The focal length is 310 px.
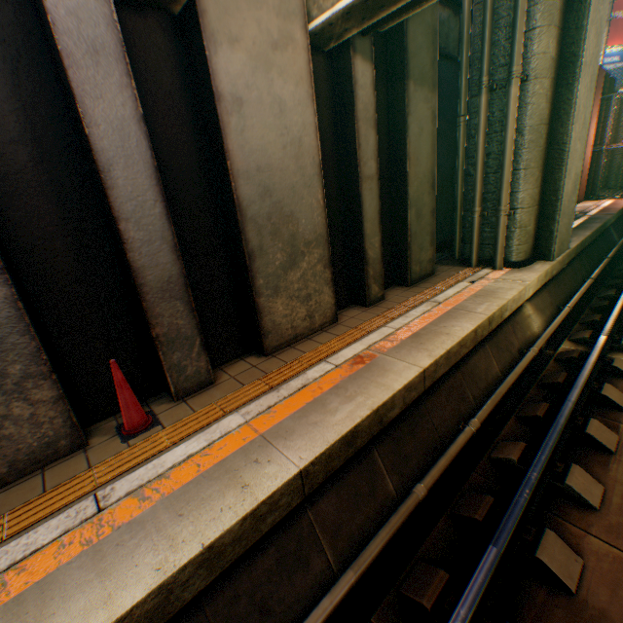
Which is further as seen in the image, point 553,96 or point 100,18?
point 553,96

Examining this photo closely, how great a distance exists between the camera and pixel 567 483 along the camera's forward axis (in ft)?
11.0

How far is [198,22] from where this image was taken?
3.27m

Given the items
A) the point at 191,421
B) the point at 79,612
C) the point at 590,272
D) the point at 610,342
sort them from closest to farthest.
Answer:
the point at 79,612
the point at 191,421
the point at 610,342
the point at 590,272

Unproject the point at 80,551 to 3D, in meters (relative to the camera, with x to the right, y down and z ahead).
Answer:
(-1.65, 1.72, 2.23)

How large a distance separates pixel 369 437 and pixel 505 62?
7671mm

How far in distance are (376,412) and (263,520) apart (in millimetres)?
1478

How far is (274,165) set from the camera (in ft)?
13.5

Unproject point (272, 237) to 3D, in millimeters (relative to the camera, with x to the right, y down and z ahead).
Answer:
(-544, -1028, 4301)

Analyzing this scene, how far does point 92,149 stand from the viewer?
2.84 metres

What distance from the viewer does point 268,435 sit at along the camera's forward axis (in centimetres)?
309

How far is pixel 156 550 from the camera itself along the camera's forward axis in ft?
7.11

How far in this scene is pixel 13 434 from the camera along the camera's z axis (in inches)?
112

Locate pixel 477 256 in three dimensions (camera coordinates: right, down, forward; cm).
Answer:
(400, -133, 752)

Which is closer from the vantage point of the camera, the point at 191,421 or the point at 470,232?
the point at 191,421

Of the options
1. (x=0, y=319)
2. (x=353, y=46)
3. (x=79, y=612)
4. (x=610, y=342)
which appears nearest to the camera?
(x=79, y=612)

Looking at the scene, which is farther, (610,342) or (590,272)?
(590,272)

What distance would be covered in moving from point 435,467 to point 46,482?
13.0 ft

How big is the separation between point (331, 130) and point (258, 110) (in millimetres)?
1663

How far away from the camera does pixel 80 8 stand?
2.62 metres

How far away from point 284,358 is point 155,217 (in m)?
2.42

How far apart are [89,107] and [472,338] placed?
5.35 metres

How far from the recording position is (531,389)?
5074mm
